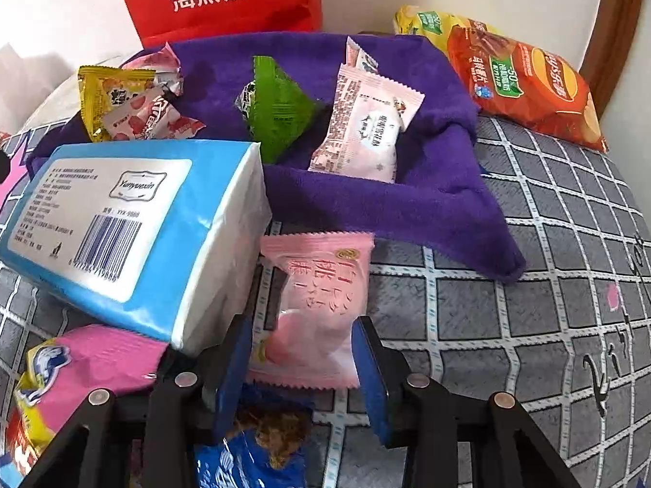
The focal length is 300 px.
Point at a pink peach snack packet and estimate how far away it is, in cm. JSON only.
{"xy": [307, 352], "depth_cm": 12.1}
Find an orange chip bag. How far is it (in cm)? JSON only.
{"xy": [514, 79], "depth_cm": 18.5}
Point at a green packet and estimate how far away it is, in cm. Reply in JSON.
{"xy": [277, 112], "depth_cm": 16.7}
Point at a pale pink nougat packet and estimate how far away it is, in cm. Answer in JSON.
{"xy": [374, 107], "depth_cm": 15.5}
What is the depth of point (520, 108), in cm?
19.1
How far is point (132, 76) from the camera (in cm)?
19.0
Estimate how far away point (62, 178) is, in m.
0.12
